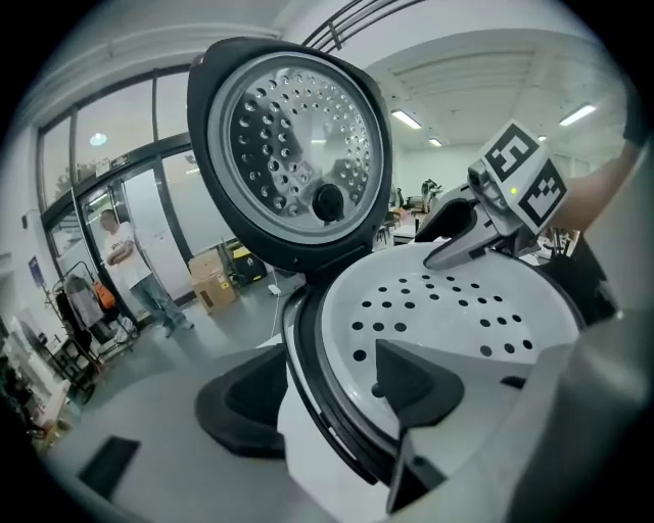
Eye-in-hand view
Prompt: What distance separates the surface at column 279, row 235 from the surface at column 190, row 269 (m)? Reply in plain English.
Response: distance from the surface at column 279, row 235 to the surface at column 190, row 269 is roughly 2.616 metres

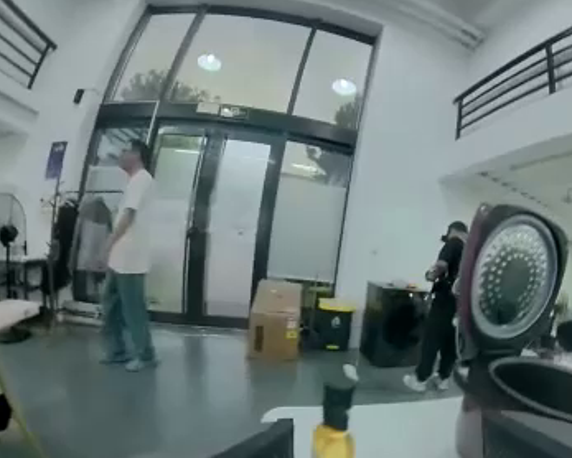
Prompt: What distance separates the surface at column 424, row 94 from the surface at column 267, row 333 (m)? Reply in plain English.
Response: distance from the surface at column 424, row 94 to the surface at column 267, row 333 is roughly 3.684 metres

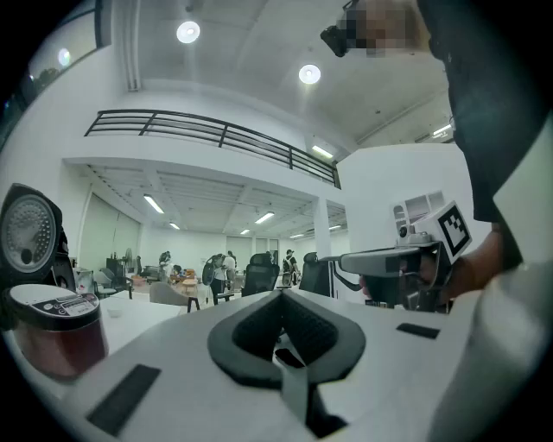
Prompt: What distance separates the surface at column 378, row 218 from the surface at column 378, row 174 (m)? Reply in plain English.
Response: distance from the surface at column 378, row 218 to the surface at column 378, row 174 is roughly 0.954 metres

